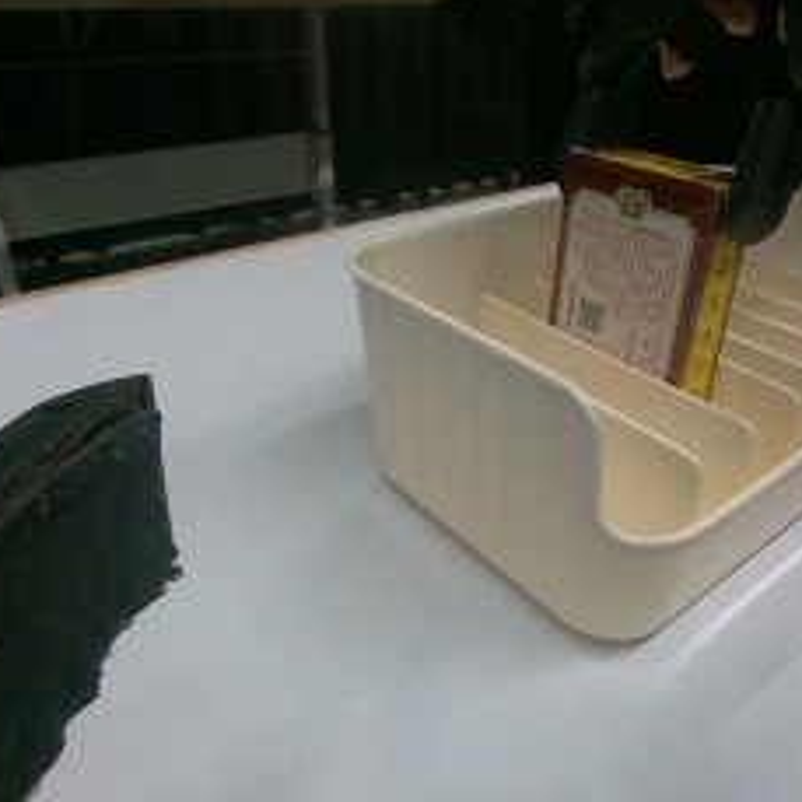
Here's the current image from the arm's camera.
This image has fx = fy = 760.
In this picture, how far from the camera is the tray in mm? 211 millimeters
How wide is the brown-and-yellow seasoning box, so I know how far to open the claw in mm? 63 millimeters
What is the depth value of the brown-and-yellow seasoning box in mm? 246 millimeters
